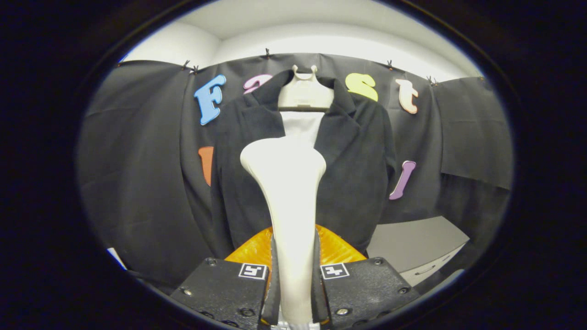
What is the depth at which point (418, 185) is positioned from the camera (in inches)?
30.05

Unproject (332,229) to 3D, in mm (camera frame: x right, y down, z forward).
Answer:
(76, 159, 293)

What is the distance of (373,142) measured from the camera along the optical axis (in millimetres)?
287

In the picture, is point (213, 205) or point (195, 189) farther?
point (195, 189)

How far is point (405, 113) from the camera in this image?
664 millimetres

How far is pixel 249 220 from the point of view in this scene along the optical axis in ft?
0.949

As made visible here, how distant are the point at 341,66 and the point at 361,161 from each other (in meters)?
0.794

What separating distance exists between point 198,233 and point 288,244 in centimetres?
107.7

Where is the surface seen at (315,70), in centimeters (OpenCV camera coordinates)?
(4.4, -28.1, 29.4)

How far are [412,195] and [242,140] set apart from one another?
1083 mm

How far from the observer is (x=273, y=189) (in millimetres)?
126

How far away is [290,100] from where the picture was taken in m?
0.304

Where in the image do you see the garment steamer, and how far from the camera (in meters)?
[287,183], 0.128 meters

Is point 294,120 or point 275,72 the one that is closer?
point 294,120

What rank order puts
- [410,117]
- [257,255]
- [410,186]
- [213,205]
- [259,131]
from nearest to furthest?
1. [257,255]
2. [259,131]
3. [213,205]
4. [410,117]
5. [410,186]

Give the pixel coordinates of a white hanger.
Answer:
[305, 91]

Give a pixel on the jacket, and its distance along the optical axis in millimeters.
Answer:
(348, 169), 286 millimeters

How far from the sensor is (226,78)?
72.5 cm

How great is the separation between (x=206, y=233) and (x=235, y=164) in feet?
3.207

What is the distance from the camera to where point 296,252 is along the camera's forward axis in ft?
0.314

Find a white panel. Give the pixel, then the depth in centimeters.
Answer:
(300, 126), 29.5 centimeters
